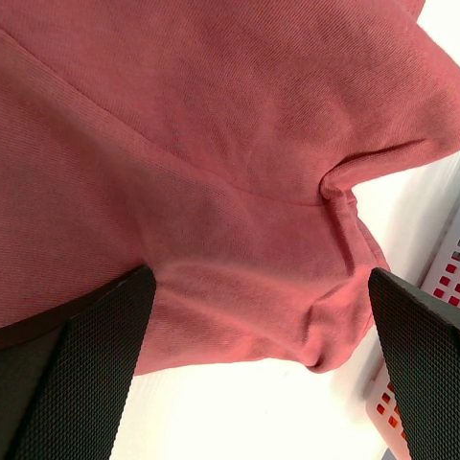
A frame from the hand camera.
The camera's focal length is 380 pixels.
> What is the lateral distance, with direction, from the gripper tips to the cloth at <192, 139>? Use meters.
It's 0.024 m to the left.
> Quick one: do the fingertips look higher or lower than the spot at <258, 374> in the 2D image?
The fingertips are higher in the 2D image.
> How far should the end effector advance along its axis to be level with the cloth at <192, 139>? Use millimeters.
30 mm ahead.
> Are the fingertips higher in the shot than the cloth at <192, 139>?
No.
